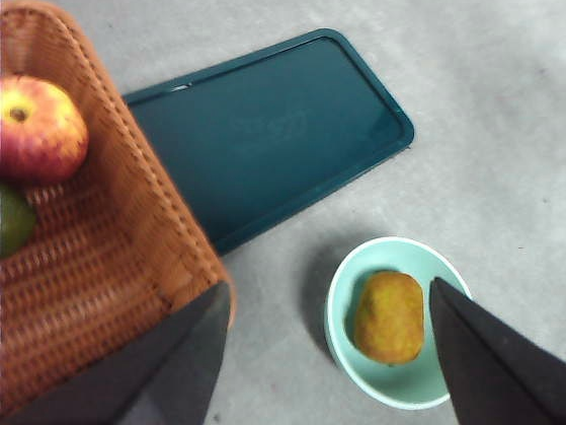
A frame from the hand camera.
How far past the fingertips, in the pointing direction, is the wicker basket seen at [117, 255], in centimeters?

In the pointing direction, the distance still to close between the jaws and the wicker basket seen at [117, 255] is 19.0 centimeters.

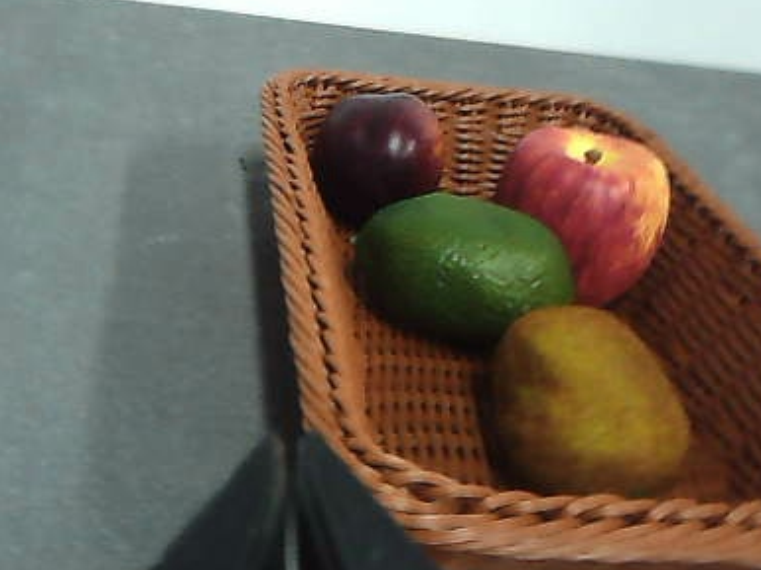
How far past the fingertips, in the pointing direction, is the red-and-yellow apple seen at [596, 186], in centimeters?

In the pointing direction, the distance still to close between the jaws and the red-and-yellow apple seen at [596, 186] is 23.5 centimeters.

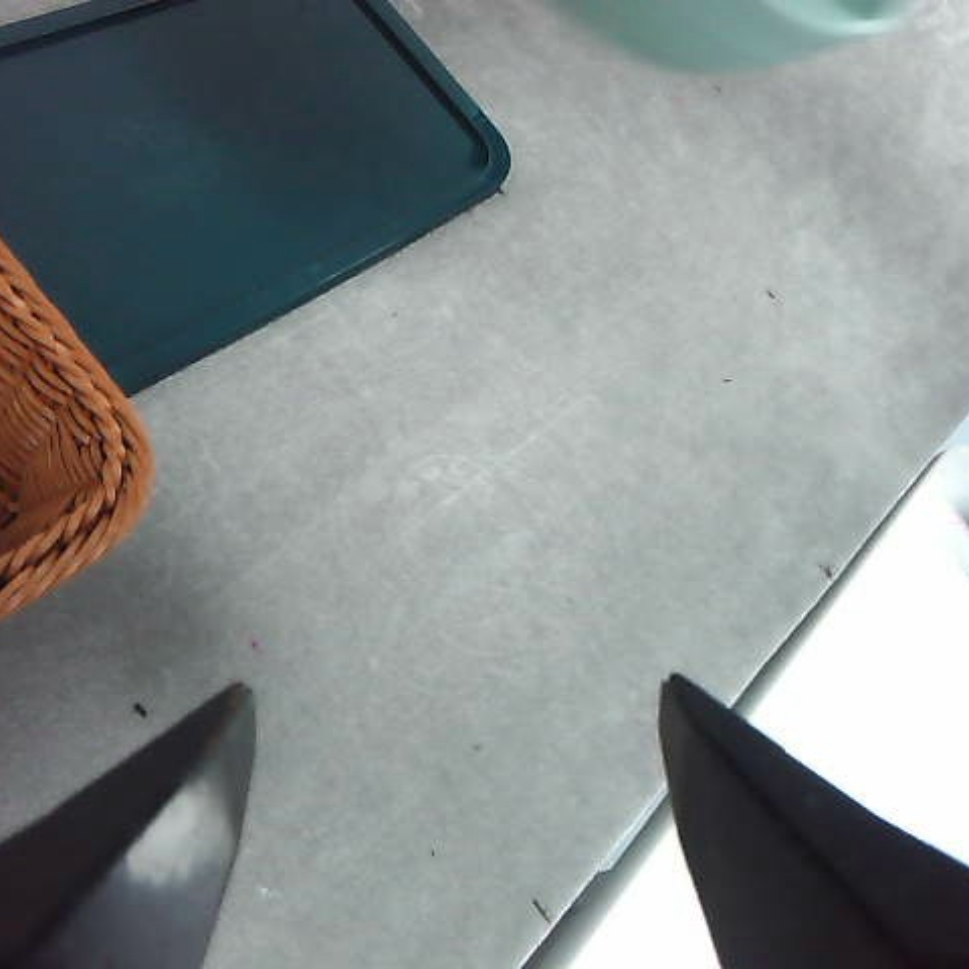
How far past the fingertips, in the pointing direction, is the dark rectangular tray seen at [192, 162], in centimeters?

In the pointing direction, the distance still to close between the jaws and the dark rectangular tray seen at [192, 162] is 31.5 centimeters.

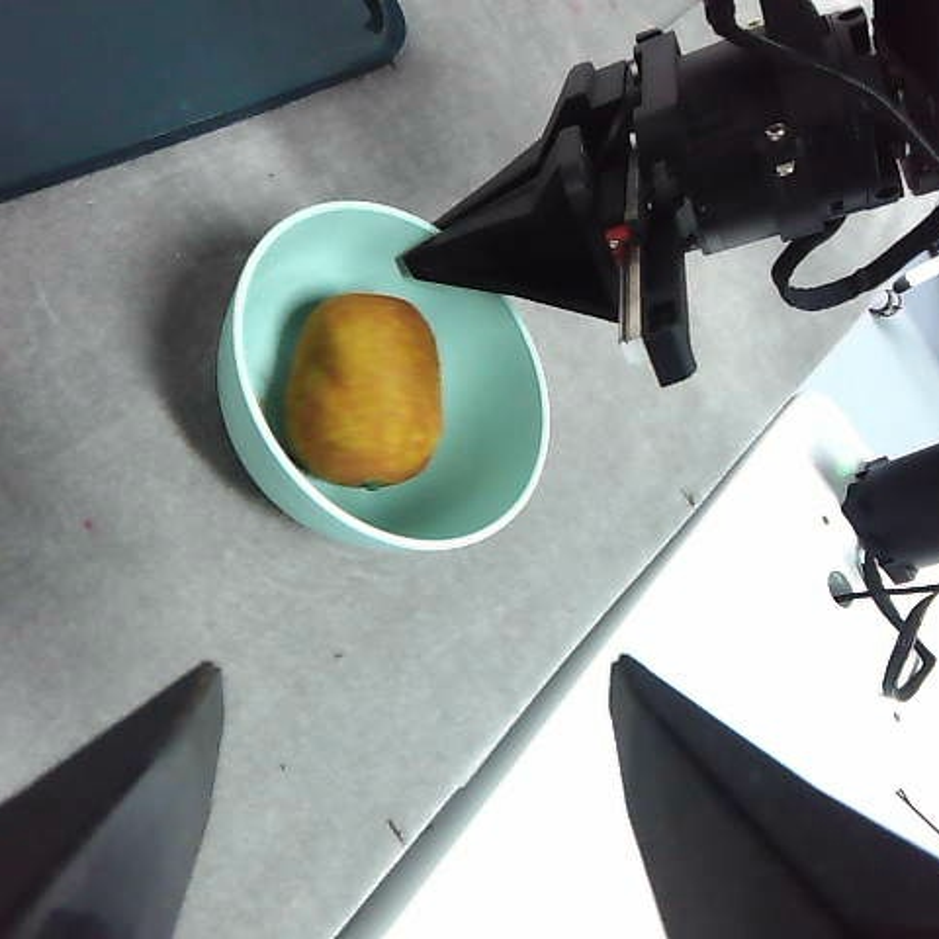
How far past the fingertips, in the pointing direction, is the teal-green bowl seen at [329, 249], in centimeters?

In the pointing direction, the distance still to close between the jaws and the teal-green bowl seen at [329, 249] is 21.9 centimeters.

